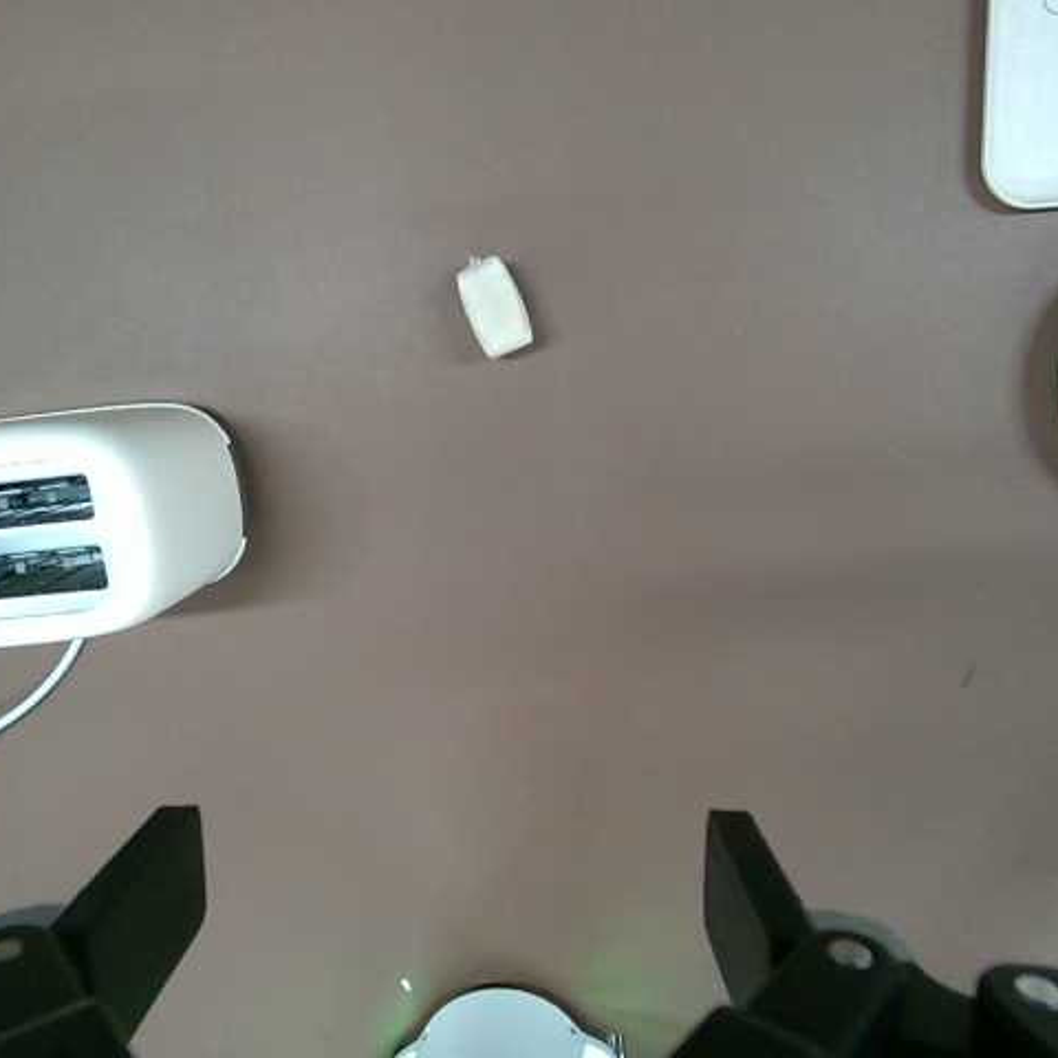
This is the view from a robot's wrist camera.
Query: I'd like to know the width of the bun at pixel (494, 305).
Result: approximately 3.9 cm
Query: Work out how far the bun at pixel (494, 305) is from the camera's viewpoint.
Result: approximately 57.9 cm
